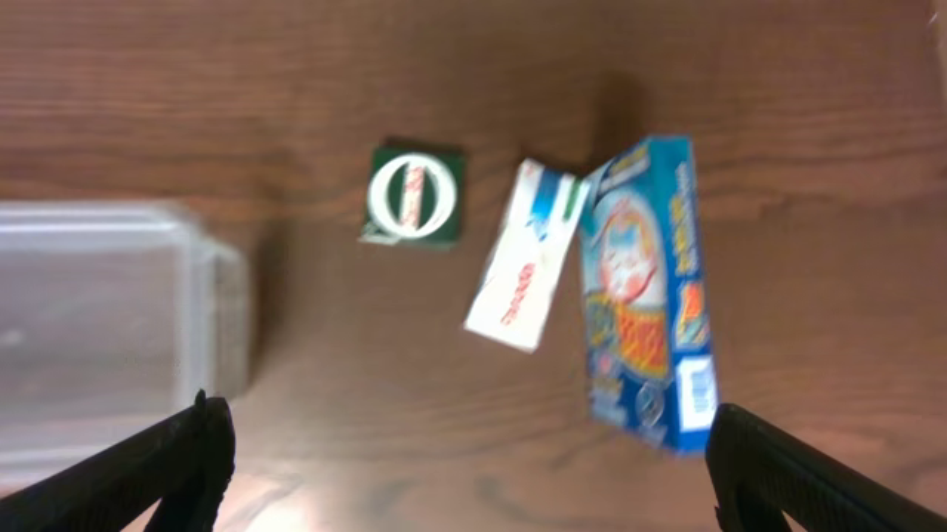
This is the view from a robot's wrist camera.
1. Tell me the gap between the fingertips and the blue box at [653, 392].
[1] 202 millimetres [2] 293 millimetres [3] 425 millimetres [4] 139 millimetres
[1] 202 millimetres
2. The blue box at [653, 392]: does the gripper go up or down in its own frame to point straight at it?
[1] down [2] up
[1] down
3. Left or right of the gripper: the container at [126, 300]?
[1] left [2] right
[1] left
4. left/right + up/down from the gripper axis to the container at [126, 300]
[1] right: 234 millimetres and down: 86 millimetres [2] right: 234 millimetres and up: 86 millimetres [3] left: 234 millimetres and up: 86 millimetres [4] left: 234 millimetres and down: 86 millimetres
[4] left: 234 millimetres and down: 86 millimetres
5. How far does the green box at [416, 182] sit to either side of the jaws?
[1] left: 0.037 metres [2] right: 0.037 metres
[1] left: 0.037 metres
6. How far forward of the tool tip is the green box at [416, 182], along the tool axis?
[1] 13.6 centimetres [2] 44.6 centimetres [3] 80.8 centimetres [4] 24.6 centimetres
[4] 24.6 centimetres
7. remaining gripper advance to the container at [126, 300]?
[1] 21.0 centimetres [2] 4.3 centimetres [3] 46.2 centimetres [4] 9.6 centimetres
[1] 21.0 centimetres
